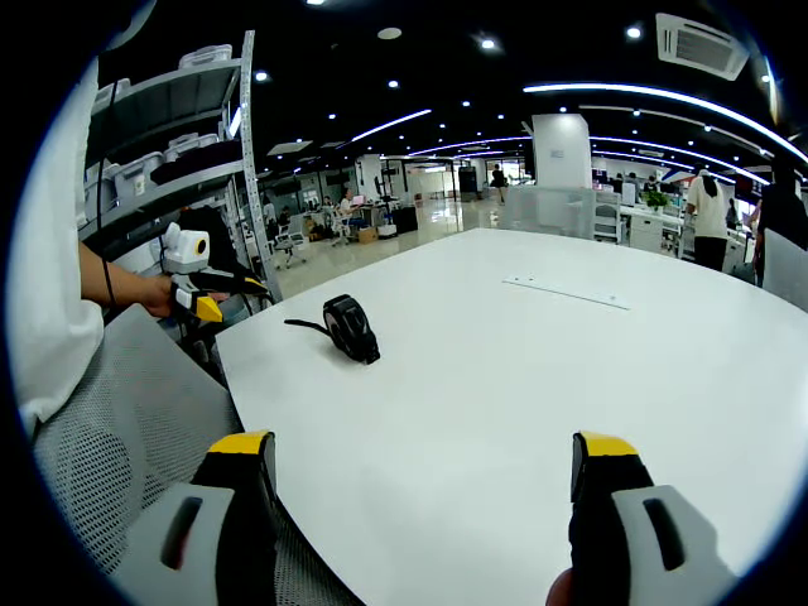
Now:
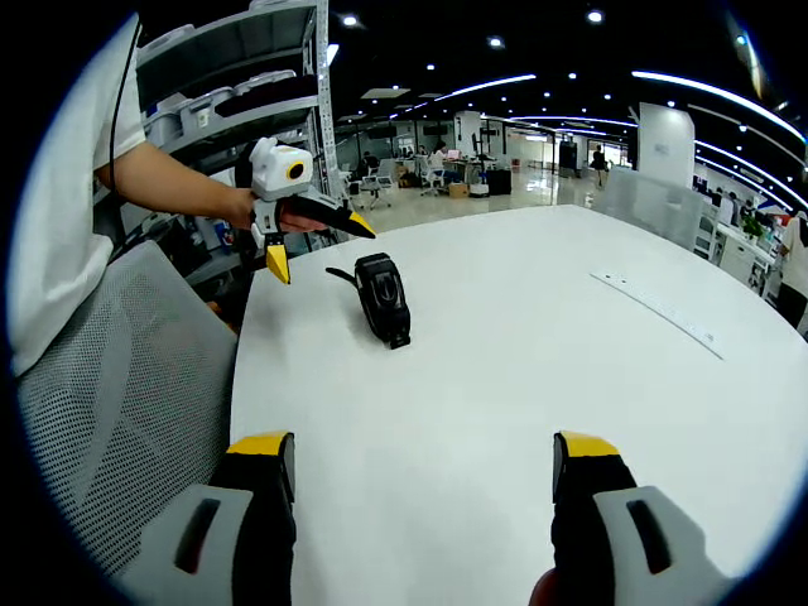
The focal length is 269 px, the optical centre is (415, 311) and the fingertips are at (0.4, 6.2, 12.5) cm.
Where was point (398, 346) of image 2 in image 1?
[372, 361]
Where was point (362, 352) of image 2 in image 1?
[345, 372]
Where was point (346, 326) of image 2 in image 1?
[322, 357]
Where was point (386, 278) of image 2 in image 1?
[355, 311]
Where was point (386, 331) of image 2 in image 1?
[362, 352]
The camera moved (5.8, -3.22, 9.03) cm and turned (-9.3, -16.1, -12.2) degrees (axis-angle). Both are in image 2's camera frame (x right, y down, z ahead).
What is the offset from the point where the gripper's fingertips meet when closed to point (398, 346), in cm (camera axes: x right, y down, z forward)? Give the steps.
Match in image 1: (372, 361)
Lens distortion: small
Without the rotation = (372, 361) rotated by (9.3, 16.1, 12.2) degrees = (443, 315)
Shift in x = 443 - 398 = 45 px
Pixels from centre = 443 - 415 = 28 px
Depth = (focal length * move right - pixels from centre * move ahead) / shift = (269 * 5.8 - 28 * 9.03) / 45 = (1560.2 - 252.84) / 45 = 1307.36 / 45 = 29.1 cm
Right of the camera = (x - centre x) * depth / focal length = (398 - 415) * 29.1 / 269 = -1.8 cm
Down from the camera = (y - centre y) * depth / focal length = (346 - 311) * 29.1 / 269 = 3.8 cm
Offset = (right, down, depth) - fingertips = (-1.8, 3.8, 29.1) - (0.4, 6.2, 12.5) = (-2.2, -2.4, 16.6) cm
If I closed now, would that point be between the fingertips? no
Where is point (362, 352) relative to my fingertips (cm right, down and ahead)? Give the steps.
Match in image 1: (345, 372)
Lens distortion: small
Without the rotation = (345, 372) rotated by (9.3, 16.1, 12.2) degrees = (416, 319)
Shift in x = 416 - 362 = 54 px
Pixels from centre = 416 - 415 = 1 px
Depth = (focal length * move right - pixels from centre * move ahead) / shift = (269 * 5.8 - 1 * 9.03) / 54 = (1560.2 - 9.03) / 54 = 1551.17 / 54 = 28.7 cm
Right of the camera: about -5.8 cm
Down from the camera: about 4.5 cm
Offset = (right, down, depth) - fingertips = (-5.8, 4.5, 28.7) - (0.4, 6.2, 12.5) = (-6.2, -1.7, 16.2) cm
If I closed now, would that point be between the fingertips? no
